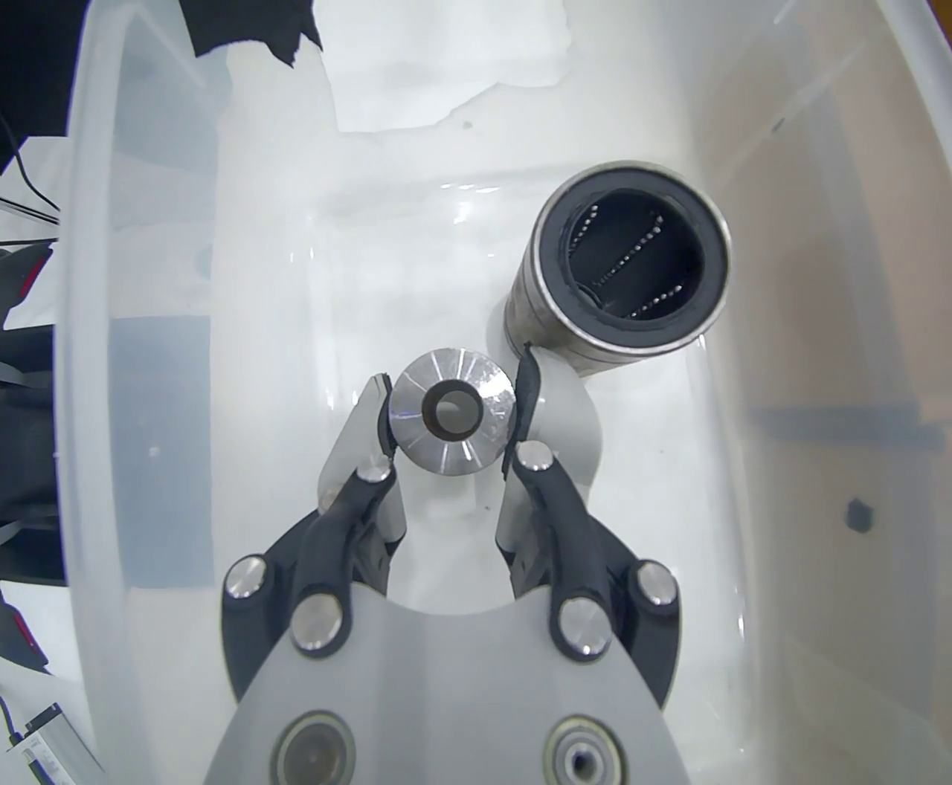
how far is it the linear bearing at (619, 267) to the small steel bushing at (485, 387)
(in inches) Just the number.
2.5

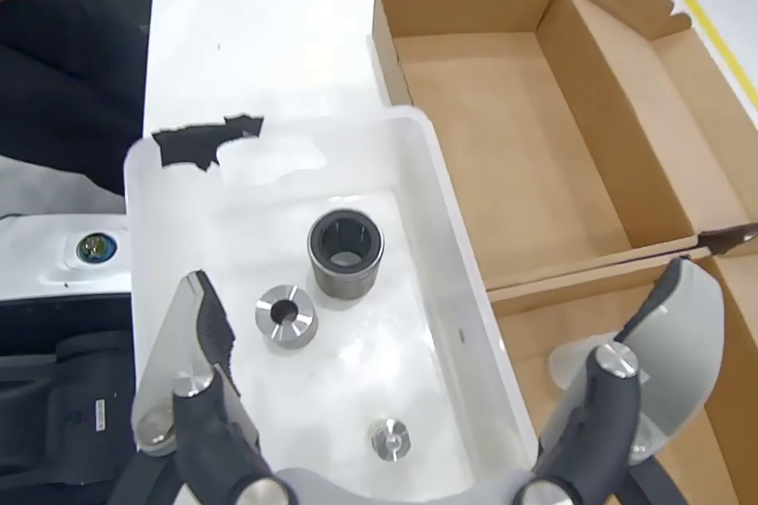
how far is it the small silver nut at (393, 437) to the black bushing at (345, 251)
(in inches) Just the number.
5.4

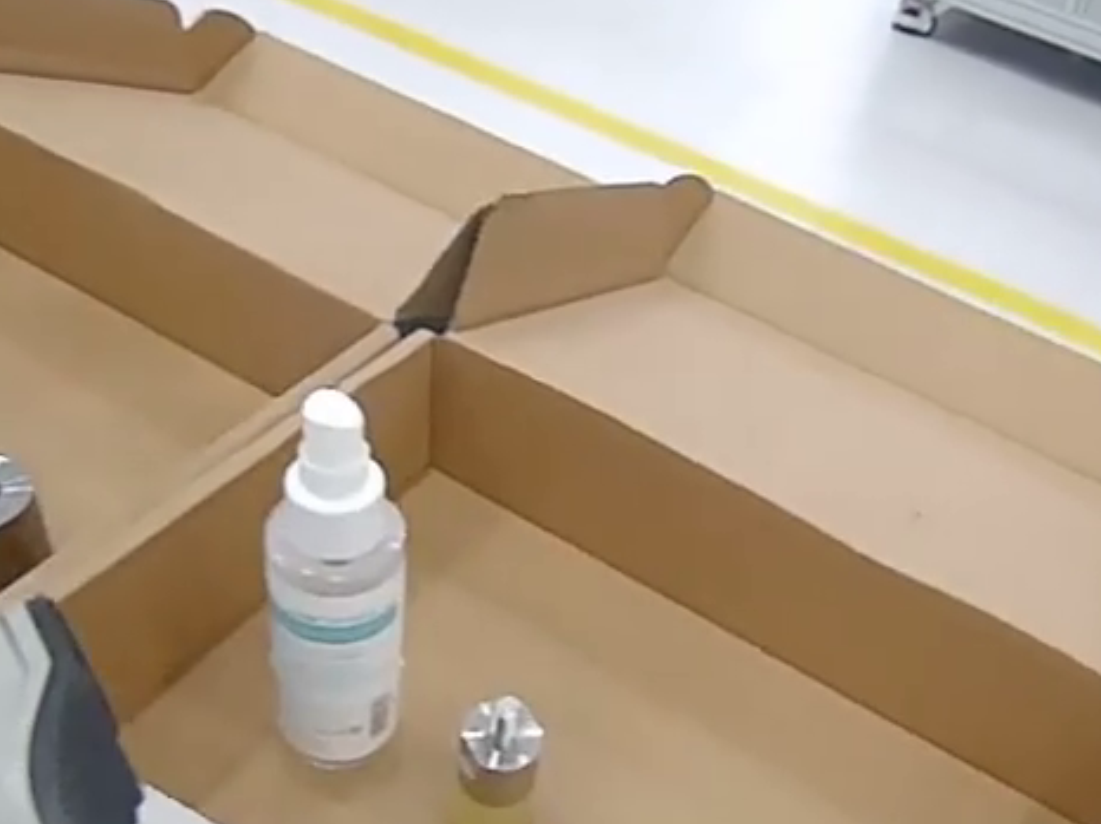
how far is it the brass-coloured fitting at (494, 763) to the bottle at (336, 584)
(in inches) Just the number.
2.8

